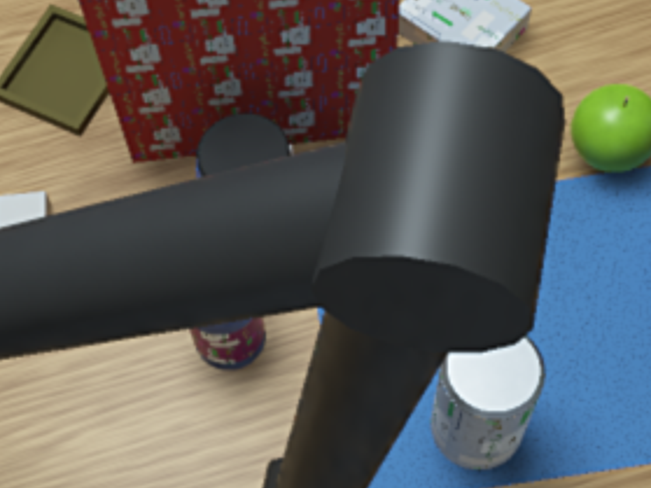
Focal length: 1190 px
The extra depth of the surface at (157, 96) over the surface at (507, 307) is 60.4 cm.
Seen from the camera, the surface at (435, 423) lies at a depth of 83.1 cm.
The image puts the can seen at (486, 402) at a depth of 74.6 cm.
